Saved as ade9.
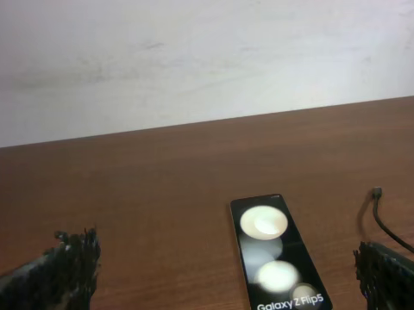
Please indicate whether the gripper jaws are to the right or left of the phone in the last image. Left.
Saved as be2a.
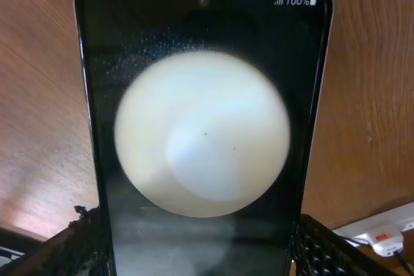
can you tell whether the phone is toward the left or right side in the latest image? Right.
